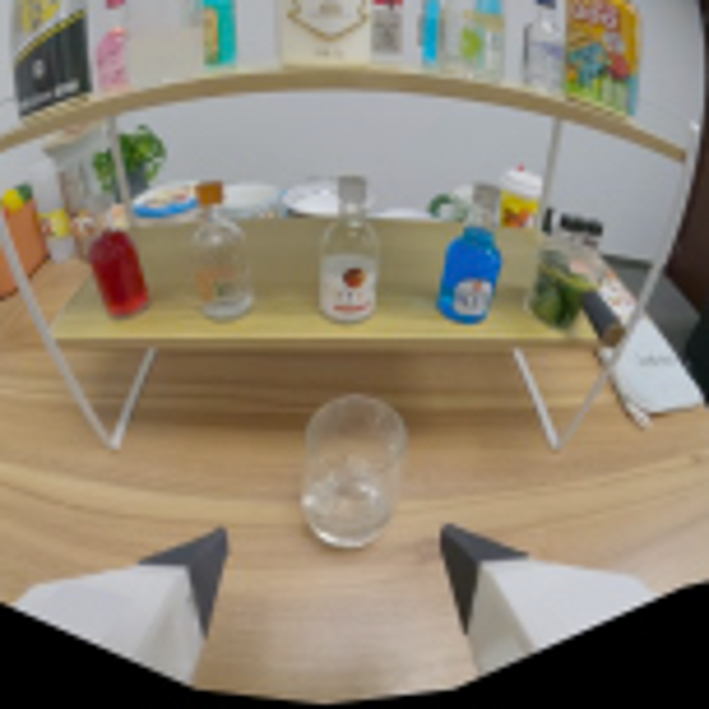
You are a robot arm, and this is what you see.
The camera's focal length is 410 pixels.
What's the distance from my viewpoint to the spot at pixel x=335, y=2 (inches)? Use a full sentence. The distance between the lens and the spot at pixel x=335, y=2 is 5.6 inches.
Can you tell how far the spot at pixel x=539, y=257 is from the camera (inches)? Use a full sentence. The spot at pixel x=539, y=257 has a depth from the camera of 11.1 inches.
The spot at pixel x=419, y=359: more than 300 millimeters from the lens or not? Yep.
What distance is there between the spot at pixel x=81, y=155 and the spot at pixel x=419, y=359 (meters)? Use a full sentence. A straight line from the spot at pixel x=81, y=155 to the spot at pixel x=419, y=359 would be 1.541 meters long.
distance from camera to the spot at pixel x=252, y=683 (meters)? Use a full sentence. Along the camera's viewing axis, the spot at pixel x=252, y=683 is 0.221 meters out.
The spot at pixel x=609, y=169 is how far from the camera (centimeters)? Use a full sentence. The spot at pixel x=609, y=169 appears at a camera distance of 189.2 centimeters.
